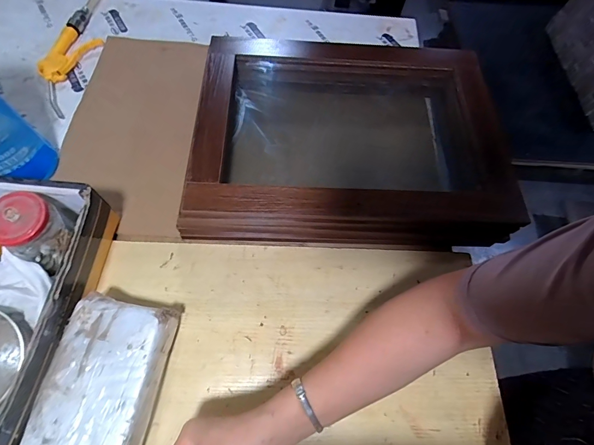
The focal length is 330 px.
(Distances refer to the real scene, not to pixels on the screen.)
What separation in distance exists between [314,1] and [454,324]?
6.149 feet

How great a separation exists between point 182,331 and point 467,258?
0.420 metres

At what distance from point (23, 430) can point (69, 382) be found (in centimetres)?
5.7

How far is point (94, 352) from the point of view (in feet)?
1.169

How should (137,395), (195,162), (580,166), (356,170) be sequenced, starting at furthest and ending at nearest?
(580,166) > (356,170) > (195,162) > (137,395)

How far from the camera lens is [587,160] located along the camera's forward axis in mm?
1624

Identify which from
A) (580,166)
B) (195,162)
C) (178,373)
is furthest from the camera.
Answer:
(580,166)

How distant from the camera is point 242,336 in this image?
1.420 feet

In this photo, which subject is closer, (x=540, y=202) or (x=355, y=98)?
(x=355, y=98)

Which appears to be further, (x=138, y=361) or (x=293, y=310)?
(x=293, y=310)

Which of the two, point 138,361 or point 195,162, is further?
point 195,162

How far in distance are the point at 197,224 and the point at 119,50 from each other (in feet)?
1.539

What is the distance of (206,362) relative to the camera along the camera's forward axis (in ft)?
1.370

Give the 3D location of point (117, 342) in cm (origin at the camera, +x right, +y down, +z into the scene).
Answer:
(-19.8, 13.3, 36.2)

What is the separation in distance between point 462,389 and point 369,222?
0.792 feet

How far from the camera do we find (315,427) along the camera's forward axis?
31.4cm

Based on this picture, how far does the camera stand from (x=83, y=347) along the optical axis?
358 millimetres

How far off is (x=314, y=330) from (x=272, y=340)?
5.7 centimetres

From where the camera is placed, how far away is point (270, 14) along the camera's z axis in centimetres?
77.0

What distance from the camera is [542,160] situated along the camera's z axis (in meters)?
1.629

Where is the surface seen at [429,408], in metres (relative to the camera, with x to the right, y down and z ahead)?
(0.165, 0.231, 0.407)

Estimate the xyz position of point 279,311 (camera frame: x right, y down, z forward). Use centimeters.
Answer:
(-2.3, 12.1, 44.8)

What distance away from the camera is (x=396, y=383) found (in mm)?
327
